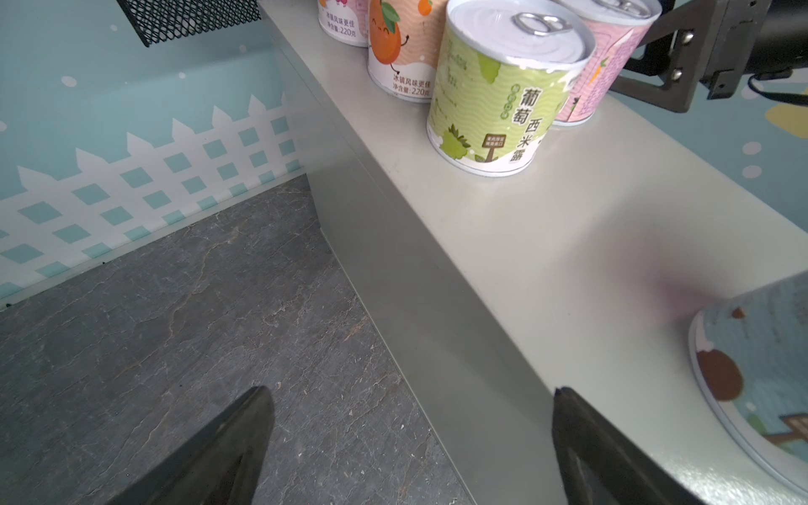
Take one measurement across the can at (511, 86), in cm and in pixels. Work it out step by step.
Actual size ≈ 6.8 cm
Opposite edges: (436, 73), (567, 96)
Size in the image = √((567 - 436)² + (96 - 73)²) = 133 px
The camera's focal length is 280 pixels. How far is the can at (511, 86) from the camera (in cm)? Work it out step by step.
Distance from the camera = focal length × actual size / size in the image = 280 × 6.8 / 133 = 14.3 cm
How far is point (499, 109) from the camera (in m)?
0.14
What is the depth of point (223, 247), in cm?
51.0
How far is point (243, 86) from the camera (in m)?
0.47
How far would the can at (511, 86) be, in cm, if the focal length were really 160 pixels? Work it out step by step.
Distance from the camera = focal length × actual size / size in the image = 160 × 6.8 / 133 = 8.2 cm
